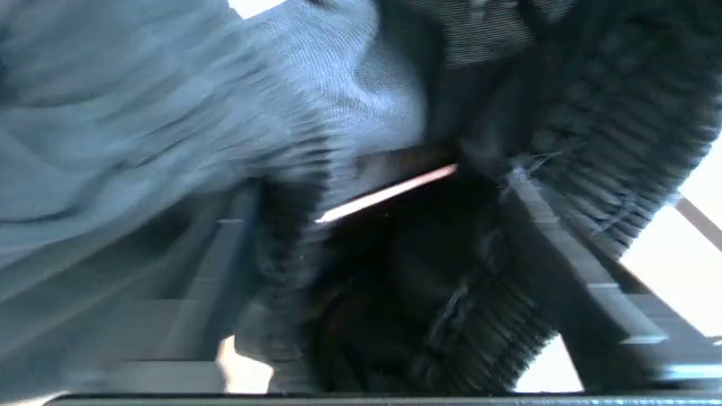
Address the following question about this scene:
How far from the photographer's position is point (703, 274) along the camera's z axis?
1.202m
